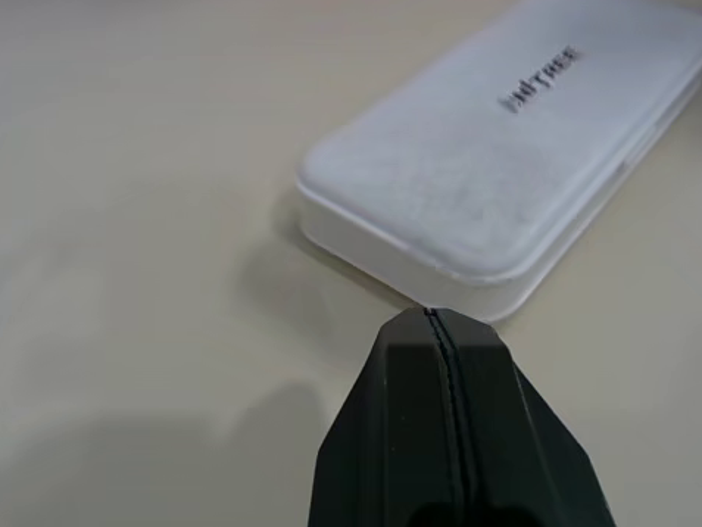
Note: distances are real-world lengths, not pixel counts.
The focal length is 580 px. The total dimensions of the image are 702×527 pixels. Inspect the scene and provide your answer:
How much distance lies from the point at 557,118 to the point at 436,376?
14.0cm

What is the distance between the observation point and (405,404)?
0.214 ft

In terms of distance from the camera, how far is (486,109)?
18.8 centimetres

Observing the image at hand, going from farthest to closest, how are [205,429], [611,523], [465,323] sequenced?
[205,429] → [465,323] → [611,523]

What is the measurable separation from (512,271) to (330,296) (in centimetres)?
6.1

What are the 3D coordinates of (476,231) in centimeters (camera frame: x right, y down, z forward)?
(3.3, -0.8, 15.2)

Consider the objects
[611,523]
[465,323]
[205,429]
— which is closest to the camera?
[611,523]

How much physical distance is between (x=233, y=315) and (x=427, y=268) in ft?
0.210

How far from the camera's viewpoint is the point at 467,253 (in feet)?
0.483

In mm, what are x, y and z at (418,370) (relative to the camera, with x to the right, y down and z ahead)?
(8, 13, 70)

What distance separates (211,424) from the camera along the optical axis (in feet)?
0.513

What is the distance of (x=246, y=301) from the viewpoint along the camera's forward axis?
0.184m

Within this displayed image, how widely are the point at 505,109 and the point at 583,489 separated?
0.495 feet

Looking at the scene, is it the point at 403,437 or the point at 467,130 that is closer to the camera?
the point at 403,437

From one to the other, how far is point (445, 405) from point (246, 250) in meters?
0.143

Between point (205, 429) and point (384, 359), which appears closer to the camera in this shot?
point (384, 359)

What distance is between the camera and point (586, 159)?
16.9 centimetres

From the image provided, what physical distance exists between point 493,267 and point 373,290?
0.157 feet

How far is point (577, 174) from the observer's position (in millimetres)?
165

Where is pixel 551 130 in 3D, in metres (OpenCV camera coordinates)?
(0.062, -0.042, 0.179)

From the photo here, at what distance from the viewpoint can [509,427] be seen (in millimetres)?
62

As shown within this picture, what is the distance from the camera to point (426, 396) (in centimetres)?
6.6

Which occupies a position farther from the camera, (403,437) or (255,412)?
(255,412)
